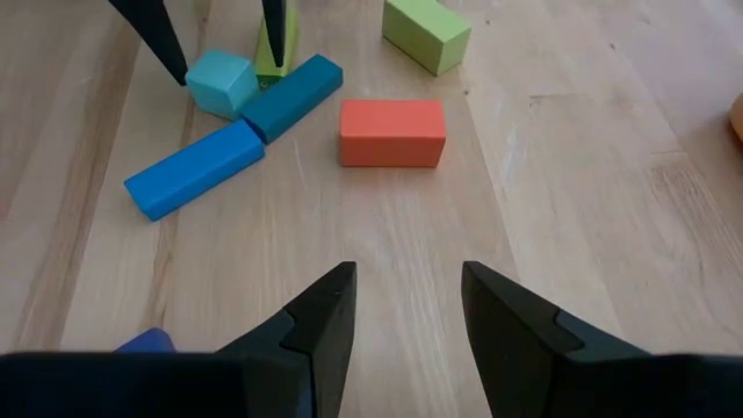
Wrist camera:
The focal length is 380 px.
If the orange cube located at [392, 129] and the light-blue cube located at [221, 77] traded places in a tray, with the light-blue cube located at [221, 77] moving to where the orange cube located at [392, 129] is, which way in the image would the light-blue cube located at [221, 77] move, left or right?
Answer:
Right
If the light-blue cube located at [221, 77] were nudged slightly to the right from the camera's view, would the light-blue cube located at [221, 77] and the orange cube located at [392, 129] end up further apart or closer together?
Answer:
Closer together
